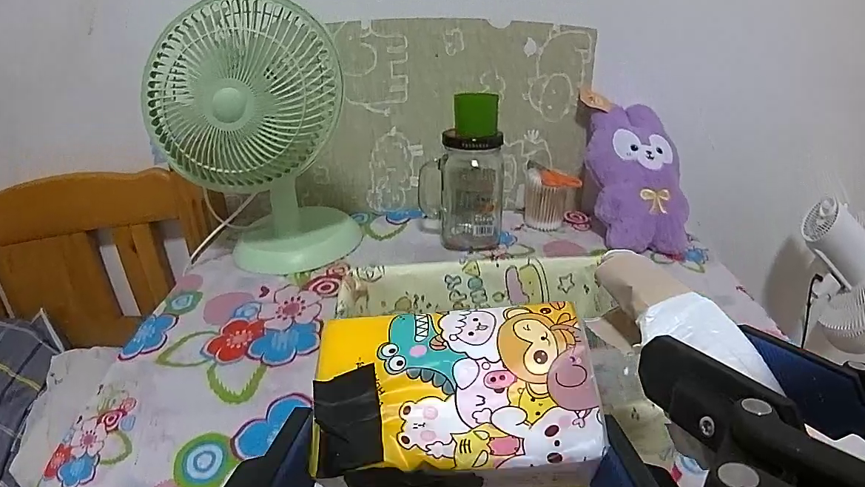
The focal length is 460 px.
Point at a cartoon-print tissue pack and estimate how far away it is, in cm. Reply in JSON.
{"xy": [485, 400], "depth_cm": 11.0}
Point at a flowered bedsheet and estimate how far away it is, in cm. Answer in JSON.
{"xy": [206, 383], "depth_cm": 34.9}
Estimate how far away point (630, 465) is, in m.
0.090
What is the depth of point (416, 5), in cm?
51.8
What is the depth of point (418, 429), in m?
0.106
